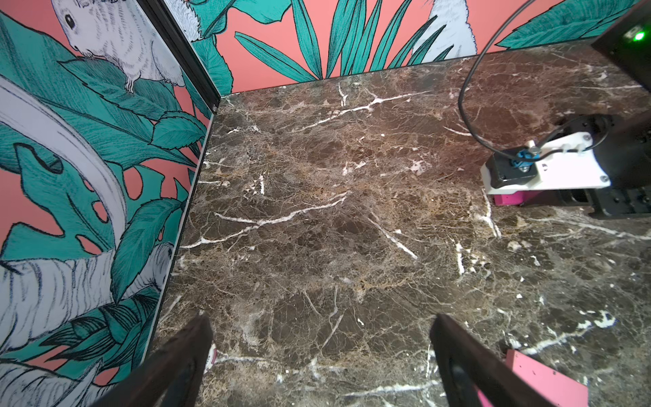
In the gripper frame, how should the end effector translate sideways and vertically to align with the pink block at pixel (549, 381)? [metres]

The gripper should go 0.225 m right and 0.163 m down.

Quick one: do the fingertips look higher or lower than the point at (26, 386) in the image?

The fingertips are higher in the image.

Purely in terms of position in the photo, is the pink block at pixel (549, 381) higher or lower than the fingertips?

In the photo, the pink block at pixel (549, 381) appears lower than the fingertips.

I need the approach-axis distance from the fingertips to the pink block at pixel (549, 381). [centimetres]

6.0 cm in the pointing direction.

